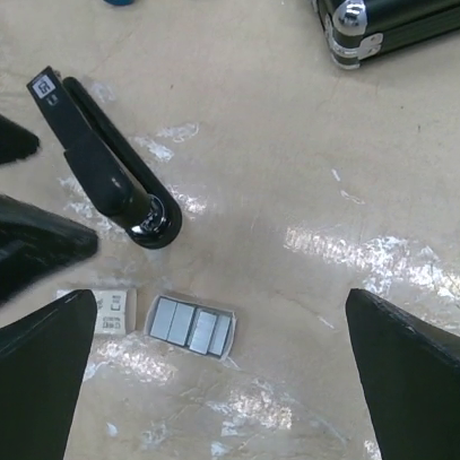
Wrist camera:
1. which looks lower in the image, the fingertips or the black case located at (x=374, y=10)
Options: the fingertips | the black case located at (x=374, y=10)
the fingertips
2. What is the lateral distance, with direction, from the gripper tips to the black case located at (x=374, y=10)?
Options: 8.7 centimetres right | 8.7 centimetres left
8.7 centimetres right
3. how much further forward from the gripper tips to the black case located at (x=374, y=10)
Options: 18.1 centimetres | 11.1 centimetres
18.1 centimetres
